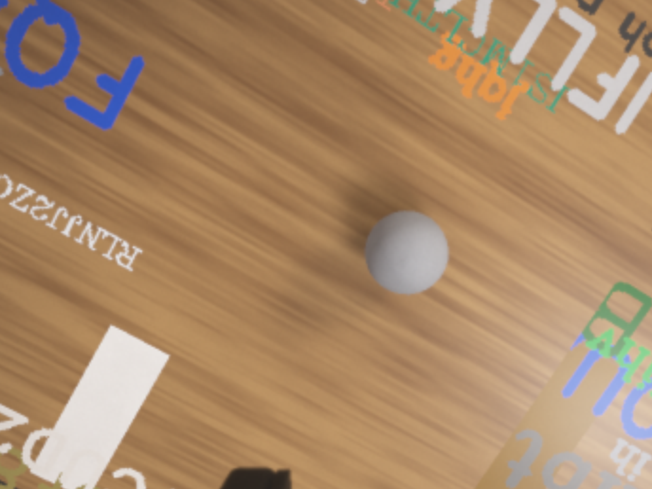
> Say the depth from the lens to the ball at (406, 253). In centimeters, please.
17.6 cm
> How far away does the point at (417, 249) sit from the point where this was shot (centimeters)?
17.6 cm
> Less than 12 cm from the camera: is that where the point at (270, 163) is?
Nope
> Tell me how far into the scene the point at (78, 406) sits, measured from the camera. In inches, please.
8.8 in
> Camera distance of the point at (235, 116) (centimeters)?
20.1 cm
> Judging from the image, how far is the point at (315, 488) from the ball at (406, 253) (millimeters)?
100 mm
